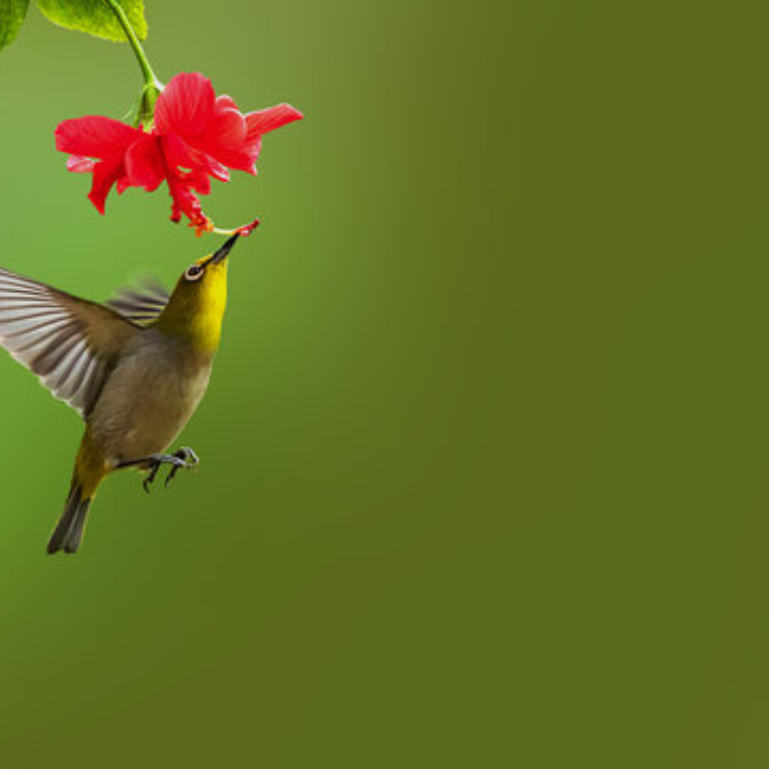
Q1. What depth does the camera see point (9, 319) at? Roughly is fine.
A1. 57 cm.

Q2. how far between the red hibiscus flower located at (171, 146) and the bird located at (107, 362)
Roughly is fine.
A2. 15 cm.

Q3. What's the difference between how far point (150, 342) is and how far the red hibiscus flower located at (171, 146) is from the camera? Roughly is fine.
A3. 13 cm.

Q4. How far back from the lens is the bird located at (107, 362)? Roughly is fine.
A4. 62 cm.

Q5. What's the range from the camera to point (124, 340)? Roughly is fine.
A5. 61 cm.

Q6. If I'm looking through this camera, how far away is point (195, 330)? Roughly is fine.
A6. 60 cm.

